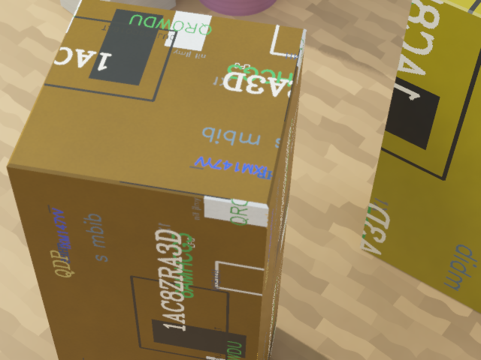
depth check: the spot at (190, 118) vs the spot at (410, 59), which is farther Answer: The spot at (410, 59) sits farther back.
depth check: the spot at (34, 282) vs the spot at (191, 282), which is farther Answer: The spot at (34, 282) sits farther back.
How far apart are the spot at (138, 275) and the spot at (158, 140) in real space, point to point? Answer: About 1.9in, straight-line.
How far are the spot at (34, 282) and the spot at (233, 130) from each other? Answer: About 8.7in.
Report the point-to-point distance between the spot at (410, 59) and the spot at (190, 118). Answer: 5.1in or so.
What's the distance to the spot at (158, 140) from the camera position? Answer: Estimated at 10.6in.
Find the depth of the spot at (138, 275). Answer: The spot at (138, 275) sits about 11.6in away.
What's the z-distance of the spot at (233, 130) from the camera? Answer: I'd estimate 10.7in.
